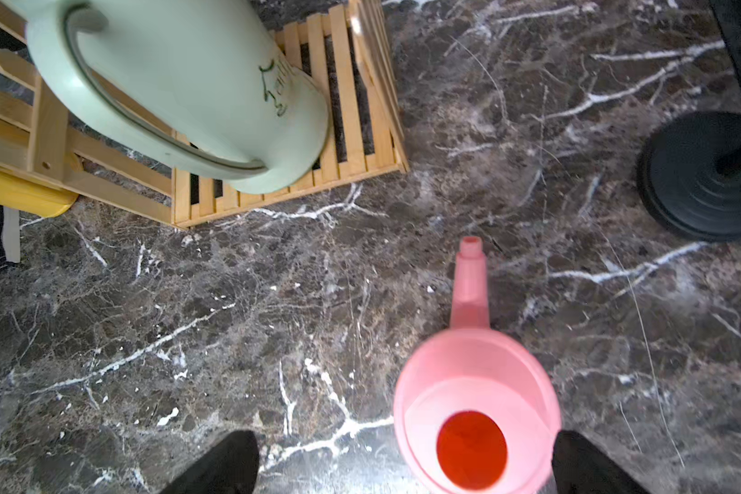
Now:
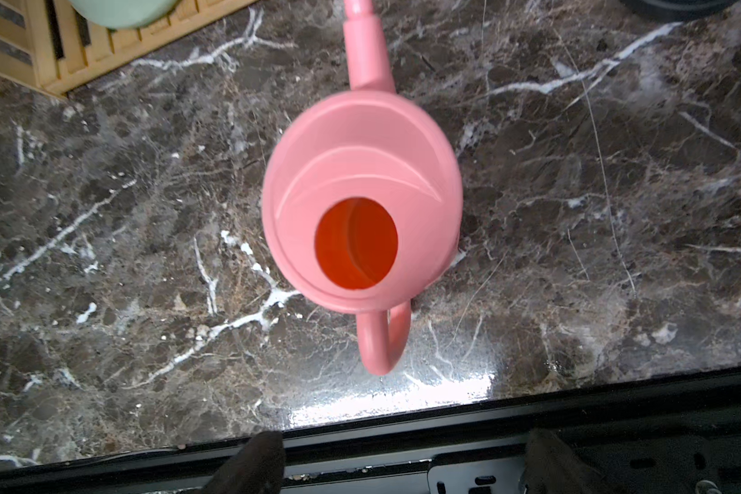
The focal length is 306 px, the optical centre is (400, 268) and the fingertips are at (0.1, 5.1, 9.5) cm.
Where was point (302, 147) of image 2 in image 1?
[431, 367]
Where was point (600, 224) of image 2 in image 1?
[648, 401]
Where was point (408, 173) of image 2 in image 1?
[519, 402]
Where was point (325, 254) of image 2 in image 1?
[444, 453]
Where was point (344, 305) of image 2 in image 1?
out of view
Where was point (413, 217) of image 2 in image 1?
[522, 439]
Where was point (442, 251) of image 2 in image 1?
[543, 470]
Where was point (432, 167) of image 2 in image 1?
[538, 400]
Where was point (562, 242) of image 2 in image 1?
[615, 413]
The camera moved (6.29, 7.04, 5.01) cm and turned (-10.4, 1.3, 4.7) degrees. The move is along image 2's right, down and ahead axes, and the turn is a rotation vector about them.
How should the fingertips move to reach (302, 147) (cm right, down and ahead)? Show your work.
Match in image 1: (431, 367)
Lens distortion: small, but non-square pixels can throw off triangulation
Estimated depth ~ 14.1 cm
Right of the camera ~ -4.5 cm
Down from the camera ~ -5.2 cm
From the fingertips = (right, down, depth) - fingertips = (-4.5, -5.2, 14.1) - (0.1, 5.1, 9.5) = (-4.6, -10.3, 4.6) cm
Between the fingers? no
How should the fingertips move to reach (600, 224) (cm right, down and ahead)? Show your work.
Match in image 1: (648, 401)
Lens distortion: small, but non-square pixels can throw off triangulation
Estimated depth ~ 22.8 cm
Right of the camera ~ 14.9 cm
Down from the camera ~ -3.1 cm
From the fingertips = (right, down, depth) - fingertips = (14.9, -3.1, 22.8) - (0.1, 5.1, 9.5) = (14.8, -8.2, 13.3) cm
Between the fingers? no
